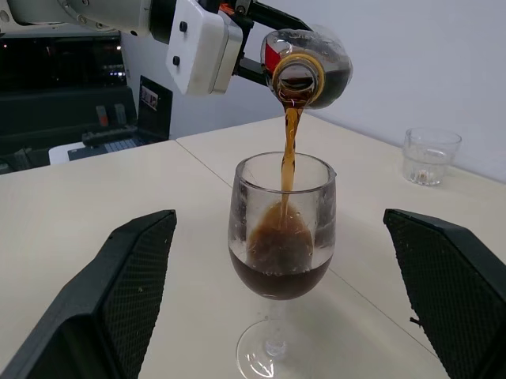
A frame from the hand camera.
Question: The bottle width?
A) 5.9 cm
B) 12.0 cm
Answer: A

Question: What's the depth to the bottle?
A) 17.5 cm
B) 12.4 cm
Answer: A

